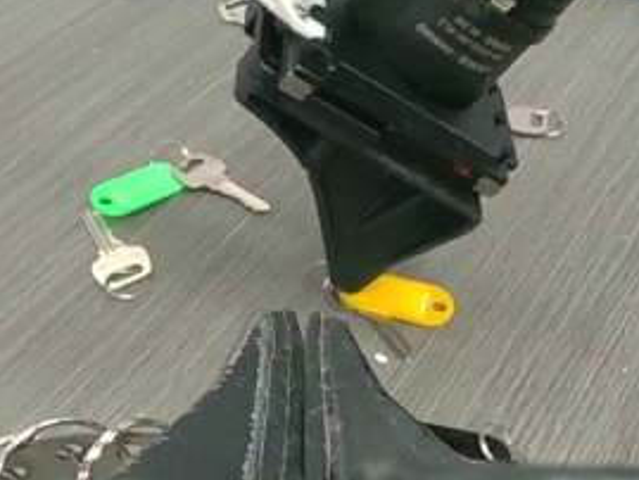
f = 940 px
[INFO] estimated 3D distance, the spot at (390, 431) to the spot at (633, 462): 27.6 cm
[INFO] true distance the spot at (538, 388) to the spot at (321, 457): 29.2 cm
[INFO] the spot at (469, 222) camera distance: 33.3 cm
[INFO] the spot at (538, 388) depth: 36.4 cm
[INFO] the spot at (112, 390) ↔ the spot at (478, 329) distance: 14.8 cm
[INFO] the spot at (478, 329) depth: 38.4 cm
